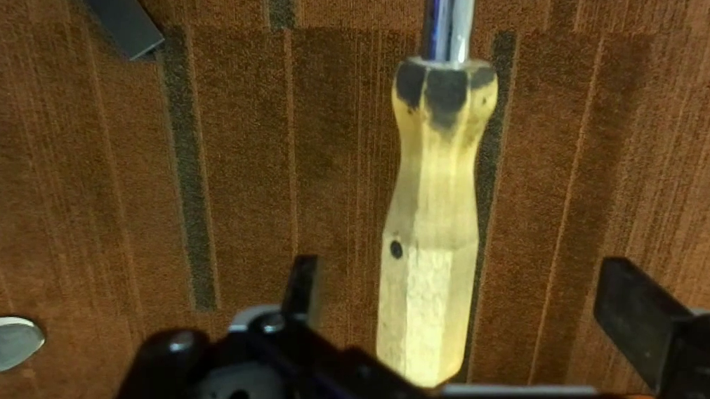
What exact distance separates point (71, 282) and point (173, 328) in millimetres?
237

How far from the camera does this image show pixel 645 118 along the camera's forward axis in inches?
43.04

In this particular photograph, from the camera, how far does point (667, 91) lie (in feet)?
3.522

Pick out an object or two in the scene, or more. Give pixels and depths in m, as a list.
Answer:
- wooden handle (433, 243): 0.169 m

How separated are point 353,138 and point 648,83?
0.616 metres

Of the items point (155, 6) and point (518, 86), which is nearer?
point (155, 6)

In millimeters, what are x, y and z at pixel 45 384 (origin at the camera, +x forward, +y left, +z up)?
(1211, 730, -438)

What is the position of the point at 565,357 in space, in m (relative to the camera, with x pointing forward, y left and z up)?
(1.349, -0.558, -0.420)

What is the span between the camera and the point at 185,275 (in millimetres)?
1131

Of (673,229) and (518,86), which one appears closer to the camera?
(518,86)

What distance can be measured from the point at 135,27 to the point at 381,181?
0.535m

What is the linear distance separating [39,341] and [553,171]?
1.190m

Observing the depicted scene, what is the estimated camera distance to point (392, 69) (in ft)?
3.273

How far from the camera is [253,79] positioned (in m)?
0.976

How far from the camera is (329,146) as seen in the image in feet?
3.432

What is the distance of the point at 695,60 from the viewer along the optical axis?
1.053 meters

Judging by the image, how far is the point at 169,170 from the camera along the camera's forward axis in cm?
103.1
